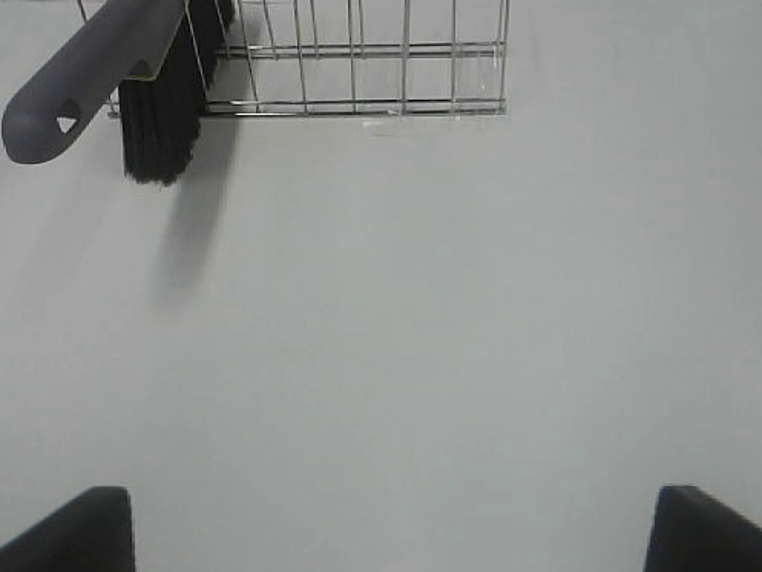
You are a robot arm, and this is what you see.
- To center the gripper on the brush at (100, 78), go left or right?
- Left, I think.
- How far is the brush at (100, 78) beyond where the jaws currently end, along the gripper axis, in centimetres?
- About 29.0 cm.
